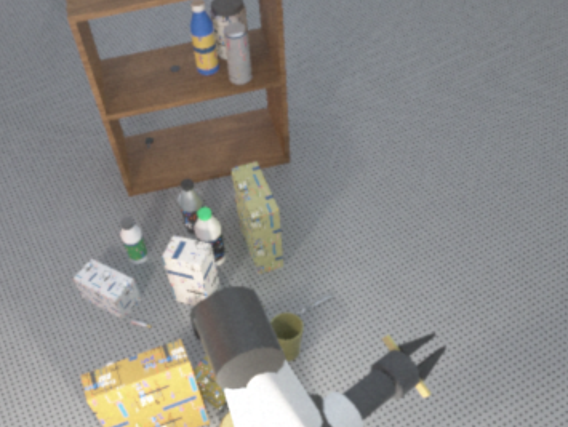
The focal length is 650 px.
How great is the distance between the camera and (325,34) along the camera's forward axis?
7.183 feet

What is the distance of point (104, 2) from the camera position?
1.389 m

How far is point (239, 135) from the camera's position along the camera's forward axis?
186.6cm

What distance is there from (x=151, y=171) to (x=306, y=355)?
70.7cm

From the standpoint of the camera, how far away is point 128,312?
1.483 m

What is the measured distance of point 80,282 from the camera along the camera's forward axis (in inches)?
57.27

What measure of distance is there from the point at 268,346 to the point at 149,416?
565 mm

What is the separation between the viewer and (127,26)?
2292 millimetres

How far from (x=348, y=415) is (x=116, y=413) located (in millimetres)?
486

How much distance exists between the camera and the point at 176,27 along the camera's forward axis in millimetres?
2267

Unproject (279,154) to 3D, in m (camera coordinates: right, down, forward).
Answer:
(-0.017, -0.155, 1.804)

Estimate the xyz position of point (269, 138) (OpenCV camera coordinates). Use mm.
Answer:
(-44, -203, 1850)

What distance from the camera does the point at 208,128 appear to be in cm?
189.1

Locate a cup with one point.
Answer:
[288, 330]

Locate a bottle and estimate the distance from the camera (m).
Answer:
[210,234], 1.487 m
